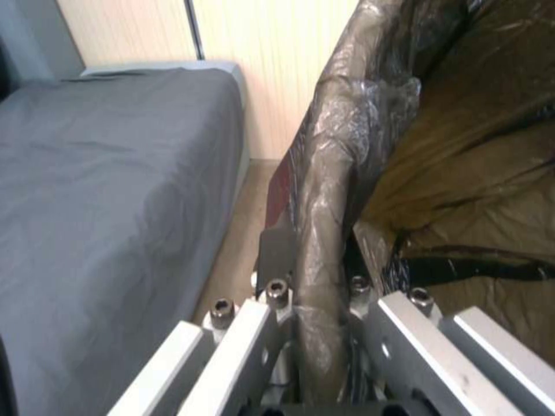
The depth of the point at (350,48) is 12.3 cm.
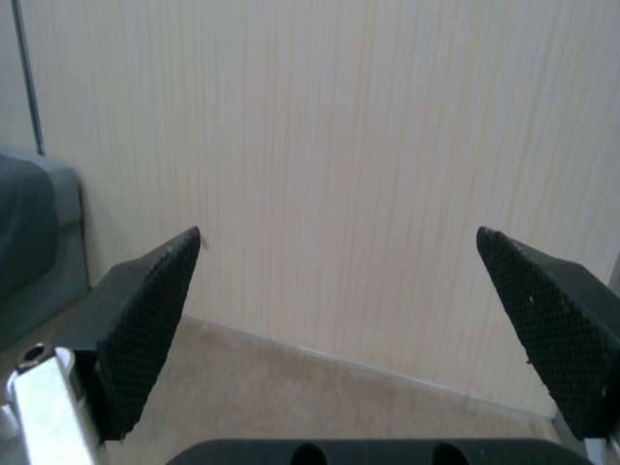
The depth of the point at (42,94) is 76.3 cm.
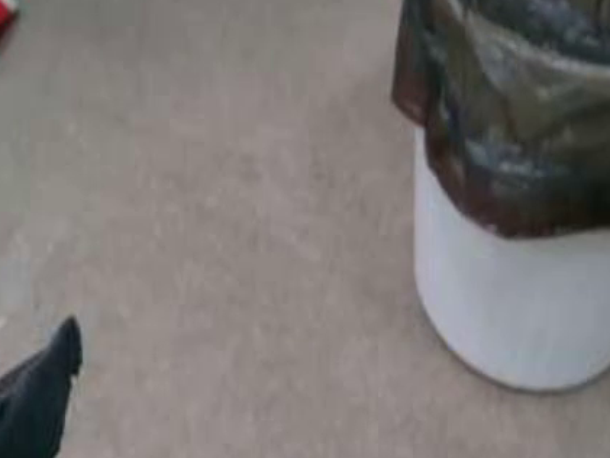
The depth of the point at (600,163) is 41.8 cm.
